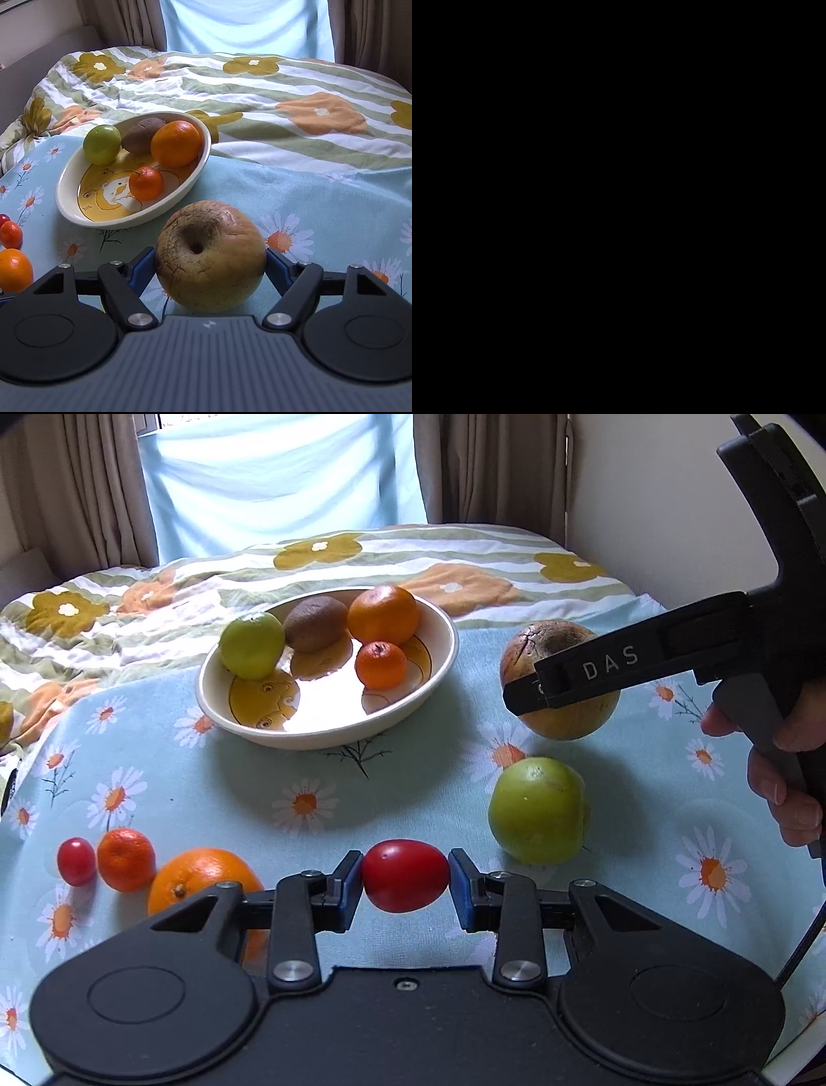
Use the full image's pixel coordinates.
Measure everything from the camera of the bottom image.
Estimate the distance from the camera to the big green apple at (537, 809). (Unit: cm) Return JSON. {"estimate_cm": 16.3}
Quick one: depth of the mandarin at (124, 857)? (Unit: cm) Return JSON. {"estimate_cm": 16.7}
Which has more distance from the camera: the spot at (292, 542) or the small red tomato at (406, 882)? Return JSON. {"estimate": "spot at (292, 542)"}
How far is the daisy cloth at (330, 776) from where the picture was taken? (Unit: cm) Return JSON. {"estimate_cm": 23.1}
Work out how far the mandarin at (124, 857) is from the spot at (532, 695). (Unit: cm) Return JSON. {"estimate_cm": 23.2}
Estimate the camera's range to the spot at (482, 680). (Unit: cm) Return JSON. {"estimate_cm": 28.3}
If you measured from the camera, would the spot at (532, 695) or the spot at (465, 622) be closer? Return JSON. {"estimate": "spot at (532, 695)"}
